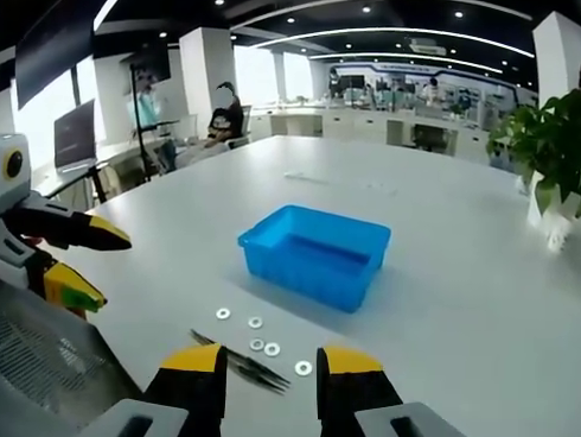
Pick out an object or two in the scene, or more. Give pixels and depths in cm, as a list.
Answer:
- tweezers (238, 362): 20.6 cm

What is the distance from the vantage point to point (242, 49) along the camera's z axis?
411.0cm

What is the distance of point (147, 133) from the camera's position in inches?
78.05

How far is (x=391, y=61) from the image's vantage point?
4.680m

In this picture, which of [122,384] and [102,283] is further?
[102,283]

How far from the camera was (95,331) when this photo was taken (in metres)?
0.231

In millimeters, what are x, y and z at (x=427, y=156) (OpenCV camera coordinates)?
(569, -264, 910)

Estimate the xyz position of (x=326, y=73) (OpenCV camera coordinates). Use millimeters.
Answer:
(908, -3479, 5252)

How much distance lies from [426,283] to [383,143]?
2530 mm

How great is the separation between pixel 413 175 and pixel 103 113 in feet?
14.296

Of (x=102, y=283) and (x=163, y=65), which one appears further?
(x=163, y=65)

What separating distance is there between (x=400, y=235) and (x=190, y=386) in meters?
0.392

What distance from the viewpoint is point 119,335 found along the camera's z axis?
0.729ft

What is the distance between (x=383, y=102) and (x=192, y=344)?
5.160m

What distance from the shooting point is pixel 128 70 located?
1.436 m

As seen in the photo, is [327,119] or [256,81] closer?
[327,119]

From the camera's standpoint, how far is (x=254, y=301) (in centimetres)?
28.1

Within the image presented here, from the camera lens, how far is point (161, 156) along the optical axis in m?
2.179
